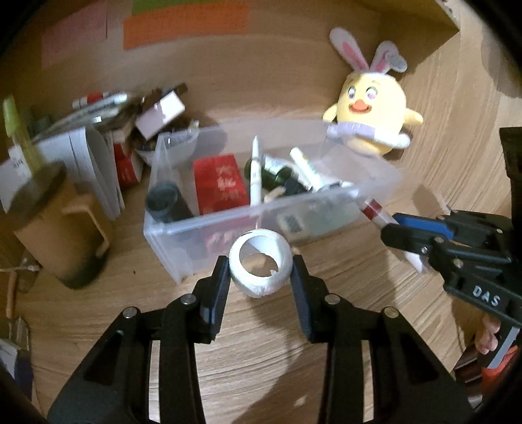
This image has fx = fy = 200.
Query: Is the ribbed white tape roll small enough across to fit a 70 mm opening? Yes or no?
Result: yes
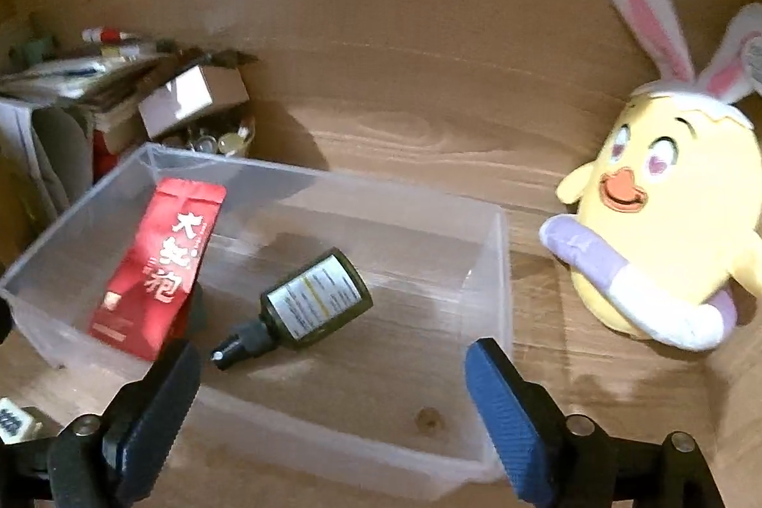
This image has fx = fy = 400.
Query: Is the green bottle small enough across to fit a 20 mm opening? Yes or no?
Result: no
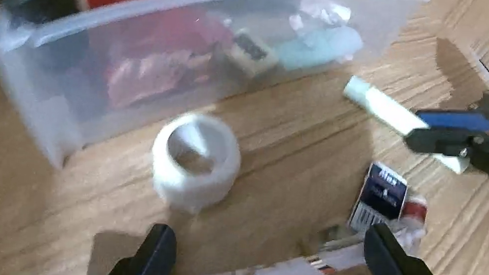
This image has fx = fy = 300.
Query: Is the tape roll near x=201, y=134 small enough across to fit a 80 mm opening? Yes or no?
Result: yes
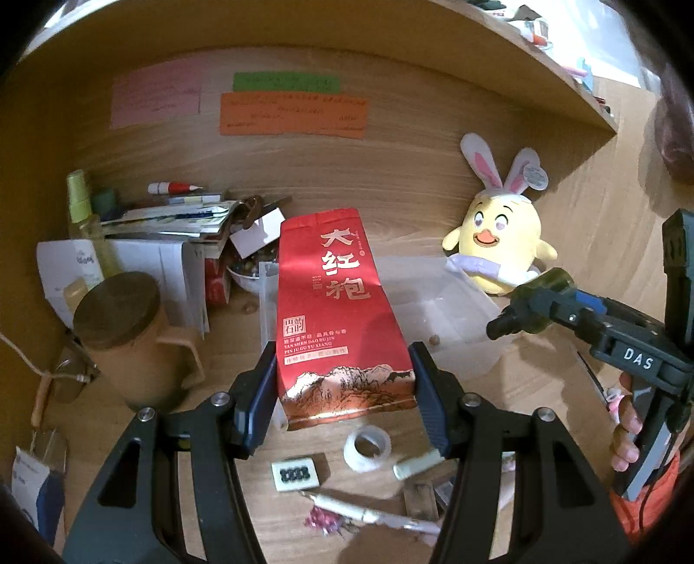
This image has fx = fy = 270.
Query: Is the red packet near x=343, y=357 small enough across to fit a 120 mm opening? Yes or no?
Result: yes
